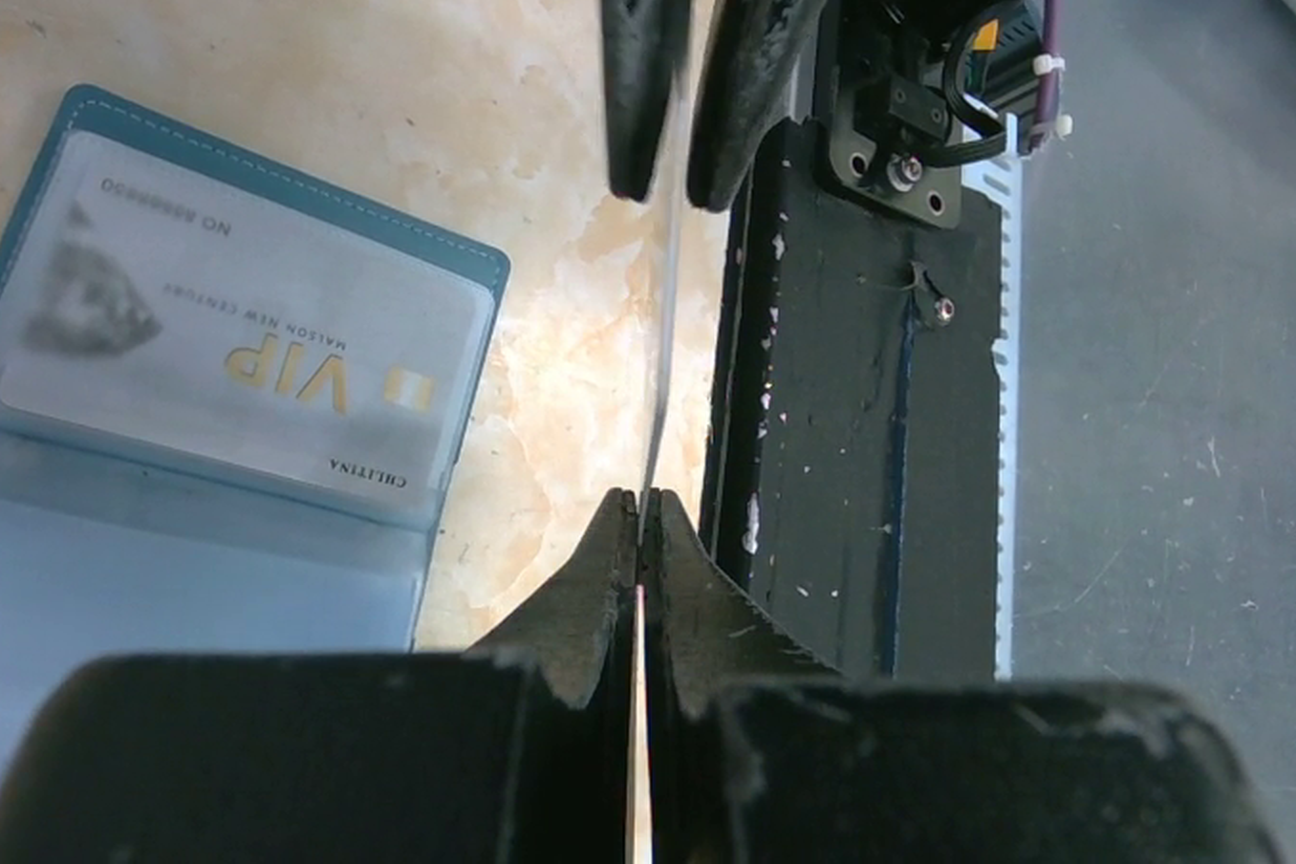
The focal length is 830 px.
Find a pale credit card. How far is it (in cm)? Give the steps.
Location: (220, 329)
Edges: (201, 455), (284, 206)
Size in the image = √((284 − 201)² + (455 − 206)²) = 262 px
True size ≈ 5.8 cm
Depth = focal length × true size / size in the image = 830 × 5.8 / 262 = 18.4 cm
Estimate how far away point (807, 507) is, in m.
0.271
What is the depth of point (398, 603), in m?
0.189
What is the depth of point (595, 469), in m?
0.235
